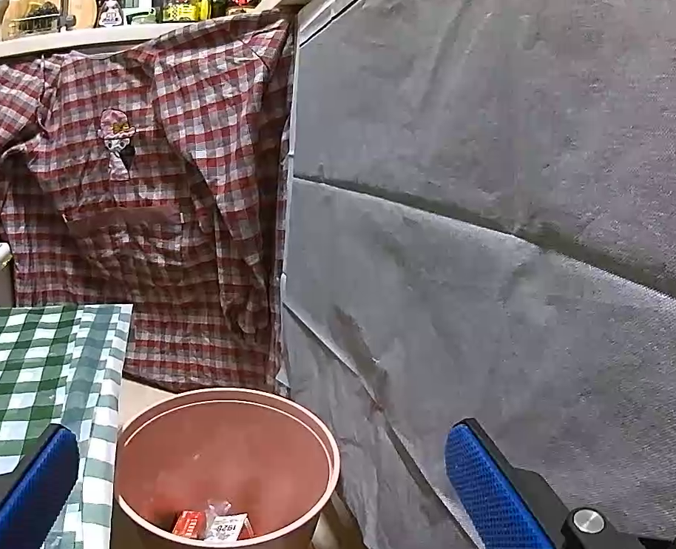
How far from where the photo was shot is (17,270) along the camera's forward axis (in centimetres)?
86.9

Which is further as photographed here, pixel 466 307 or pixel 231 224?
pixel 231 224

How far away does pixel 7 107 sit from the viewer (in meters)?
0.764

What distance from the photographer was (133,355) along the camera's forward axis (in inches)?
38.24

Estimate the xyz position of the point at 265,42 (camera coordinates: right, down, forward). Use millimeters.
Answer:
(-103, -373, 655)

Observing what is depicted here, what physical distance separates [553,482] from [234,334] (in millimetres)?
701

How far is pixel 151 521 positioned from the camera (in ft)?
1.618

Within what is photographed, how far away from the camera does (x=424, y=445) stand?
333 mm

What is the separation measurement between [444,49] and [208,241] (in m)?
0.634

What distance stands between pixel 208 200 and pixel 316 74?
1.046 ft

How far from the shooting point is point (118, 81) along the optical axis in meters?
0.785

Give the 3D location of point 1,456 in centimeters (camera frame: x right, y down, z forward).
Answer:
(-32.6, 17.9, 33.1)

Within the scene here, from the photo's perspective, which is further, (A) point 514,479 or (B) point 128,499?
(B) point 128,499

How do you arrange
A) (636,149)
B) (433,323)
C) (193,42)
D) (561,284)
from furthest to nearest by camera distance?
(193,42), (433,323), (561,284), (636,149)

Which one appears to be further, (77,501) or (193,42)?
(193,42)

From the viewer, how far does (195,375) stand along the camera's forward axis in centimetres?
94.7

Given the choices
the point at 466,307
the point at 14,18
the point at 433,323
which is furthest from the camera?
the point at 14,18

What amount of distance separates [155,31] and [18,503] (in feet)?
3.392

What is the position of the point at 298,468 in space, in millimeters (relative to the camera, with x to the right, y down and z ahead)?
(-44, 243, 532)

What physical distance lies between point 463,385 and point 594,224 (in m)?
0.146

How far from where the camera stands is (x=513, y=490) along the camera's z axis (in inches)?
3.39

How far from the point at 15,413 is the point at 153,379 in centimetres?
58.7

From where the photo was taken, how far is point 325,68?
1.674ft
